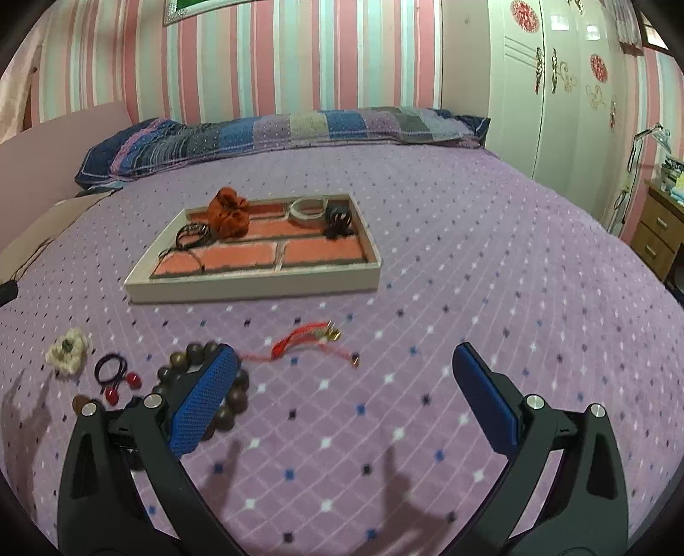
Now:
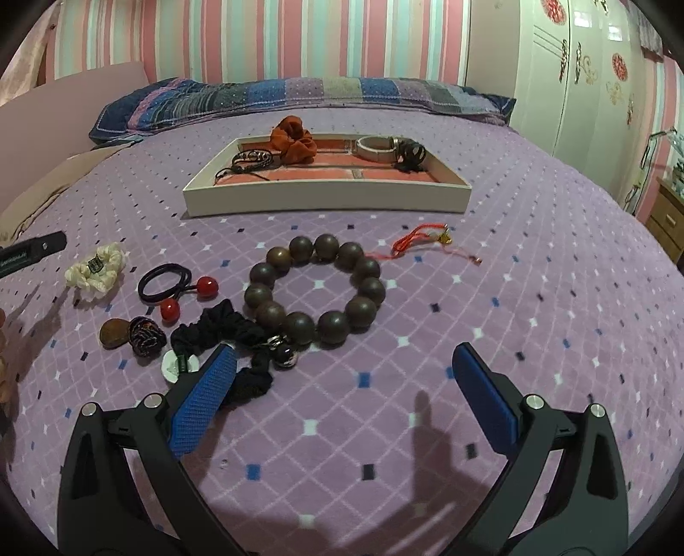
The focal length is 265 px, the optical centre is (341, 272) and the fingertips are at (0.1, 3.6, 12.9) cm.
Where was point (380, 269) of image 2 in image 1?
[249, 377]
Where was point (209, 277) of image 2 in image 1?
[135, 372]
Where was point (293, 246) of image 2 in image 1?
[188, 351]
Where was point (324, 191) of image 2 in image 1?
[229, 286]
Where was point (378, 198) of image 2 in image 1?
[279, 288]
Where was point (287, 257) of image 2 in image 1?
[184, 360]
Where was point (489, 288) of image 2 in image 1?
[359, 393]
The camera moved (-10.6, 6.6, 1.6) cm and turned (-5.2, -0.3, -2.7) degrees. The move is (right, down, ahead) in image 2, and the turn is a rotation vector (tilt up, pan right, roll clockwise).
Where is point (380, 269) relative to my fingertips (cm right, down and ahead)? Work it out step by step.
Match in image 1: (249, 377)
Lens distortion: too large to triangulate
Estimated depth ≈ 18.2 cm
Right of the camera = (x - centre x) × depth / focal length = (380 - 341) × 18.2 / 265 = 2.7 cm
Down from the camera = (y - centre y) × depth / focal length = (269 - 272) × 18.2 / 265 = -0.2 cm
From the fingertips = (right, down, depth) - fingertips = (2.7, -0.2, 18.2) - (0.1, 3.6, 12.9) = (2.6, -3.8, 5.3) cm
Between the fingers? no
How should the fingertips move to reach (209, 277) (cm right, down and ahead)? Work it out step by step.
Match in image 1: (135, 372)
Lens distortion: too large to triangulate
Estimated depth ≈ 17.2 cm
Right of the camera ≈ -9.4 cm
Down from the camera ≈ 0.4 cm
From the fingertips = (right, down, depth) - fingertips = (-9.4, 0.4, 17.2) - (0.1, 3.6, 12.9) = (-9.5, -3.2, 4.3) cm
Between the fingers? no
